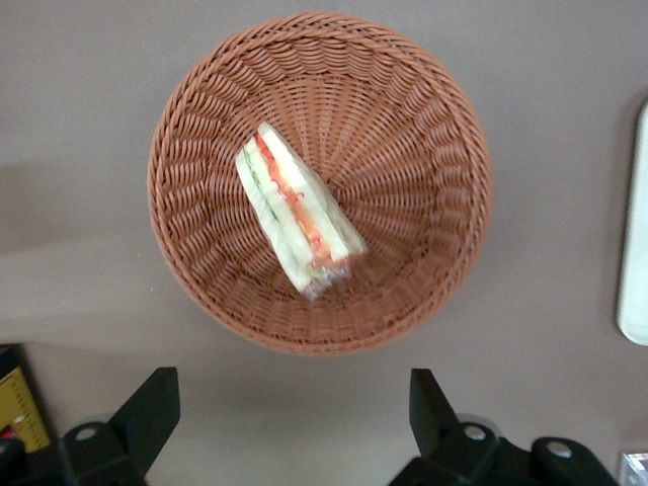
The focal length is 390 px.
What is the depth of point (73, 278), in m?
0.423
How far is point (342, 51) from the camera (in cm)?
30.9
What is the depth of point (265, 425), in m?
0.478
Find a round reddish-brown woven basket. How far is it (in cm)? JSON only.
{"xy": [368, 106], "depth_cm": 34.7}
